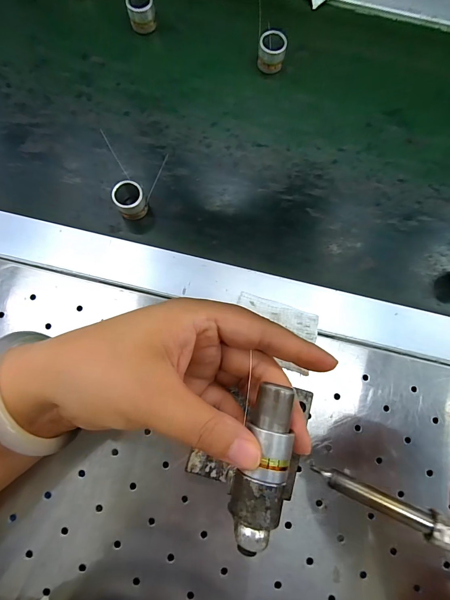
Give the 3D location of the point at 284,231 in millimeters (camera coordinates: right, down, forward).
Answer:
(52, -60, 281)

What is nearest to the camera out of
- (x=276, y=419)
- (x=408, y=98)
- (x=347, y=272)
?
(x=276, y=419)

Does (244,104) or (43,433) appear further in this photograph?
(244,104)

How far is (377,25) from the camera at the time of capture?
0.33 m

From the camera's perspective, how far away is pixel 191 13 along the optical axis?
329 millimetres

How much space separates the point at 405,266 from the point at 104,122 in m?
0.30

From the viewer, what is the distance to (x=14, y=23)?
31.8cm

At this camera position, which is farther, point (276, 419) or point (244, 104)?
point (244, 104)

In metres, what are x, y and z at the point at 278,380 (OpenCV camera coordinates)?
(0.030, 0.045, 0.180)

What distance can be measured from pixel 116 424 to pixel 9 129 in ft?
0.98

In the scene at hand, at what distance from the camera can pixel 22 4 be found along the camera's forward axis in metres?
0.32

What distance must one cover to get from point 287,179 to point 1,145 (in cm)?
26.3

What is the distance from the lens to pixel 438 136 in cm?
29.7

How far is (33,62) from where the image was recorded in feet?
1.03

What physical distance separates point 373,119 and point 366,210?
0.302ft

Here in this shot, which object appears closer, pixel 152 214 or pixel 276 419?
pixel 276 419

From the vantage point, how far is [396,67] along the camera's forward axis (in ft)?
1.01

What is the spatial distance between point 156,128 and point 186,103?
4.0cm

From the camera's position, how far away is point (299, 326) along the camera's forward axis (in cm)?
25.5

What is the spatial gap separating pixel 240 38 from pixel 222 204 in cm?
18.5

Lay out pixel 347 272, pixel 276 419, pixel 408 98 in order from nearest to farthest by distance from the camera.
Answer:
pixel 276 419 < pixel 347 272 < pixel 408 98

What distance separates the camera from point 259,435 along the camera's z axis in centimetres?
15.8

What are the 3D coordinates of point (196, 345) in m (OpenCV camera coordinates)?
(-0.015, 0.024, 0.167)
